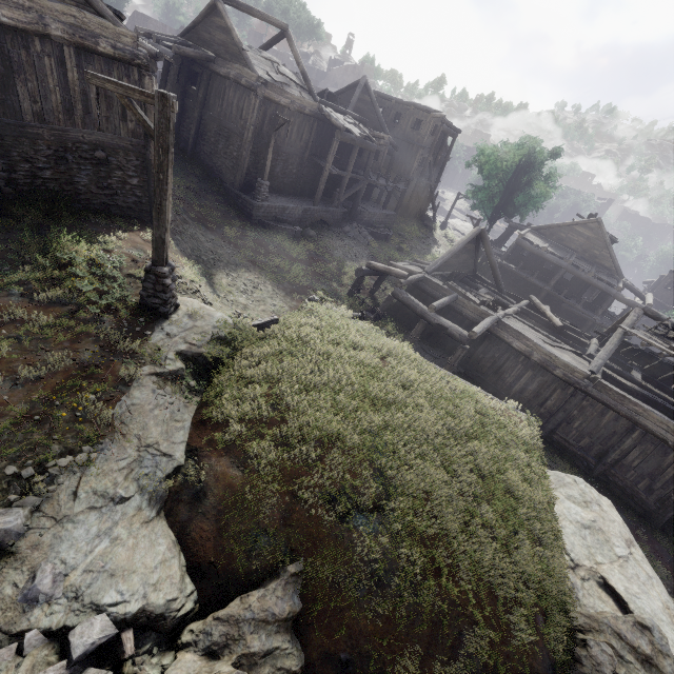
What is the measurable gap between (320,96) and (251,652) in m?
34.8

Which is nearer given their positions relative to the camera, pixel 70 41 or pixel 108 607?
pixel 108 607

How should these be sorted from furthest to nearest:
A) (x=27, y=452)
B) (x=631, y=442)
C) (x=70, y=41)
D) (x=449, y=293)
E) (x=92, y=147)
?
(x=449, y=293)
(x=631, y=442)
(x=92, y=147)
(x=70, y=41)
(x=27, y=452)

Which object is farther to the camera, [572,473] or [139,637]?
[572,473]

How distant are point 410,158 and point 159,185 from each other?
103ft

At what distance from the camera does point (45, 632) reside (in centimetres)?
381

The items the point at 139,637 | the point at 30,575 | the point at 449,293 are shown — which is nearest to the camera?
the point at 30,575

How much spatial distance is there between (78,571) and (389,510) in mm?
4629

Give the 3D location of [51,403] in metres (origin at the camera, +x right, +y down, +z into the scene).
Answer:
(-4.87, 1.14, 5.74)

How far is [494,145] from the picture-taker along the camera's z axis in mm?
37344

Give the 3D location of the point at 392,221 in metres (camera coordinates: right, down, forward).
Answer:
(5.15, -10.74, 31.38)

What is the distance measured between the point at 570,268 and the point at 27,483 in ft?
113

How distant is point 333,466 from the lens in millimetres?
6395

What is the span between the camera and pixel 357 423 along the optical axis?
22.9ft

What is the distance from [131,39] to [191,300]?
810cm

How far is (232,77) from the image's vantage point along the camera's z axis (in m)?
19.4

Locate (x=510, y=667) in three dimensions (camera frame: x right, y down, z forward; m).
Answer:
(2.81, 5.36, 5.47)

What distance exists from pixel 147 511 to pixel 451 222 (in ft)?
179

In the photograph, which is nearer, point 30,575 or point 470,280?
point 30,575

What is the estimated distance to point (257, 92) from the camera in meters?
18.7

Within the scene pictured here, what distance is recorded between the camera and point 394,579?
5434 mm

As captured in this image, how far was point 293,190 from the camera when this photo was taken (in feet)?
81.0

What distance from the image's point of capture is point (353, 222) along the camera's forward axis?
2783cm
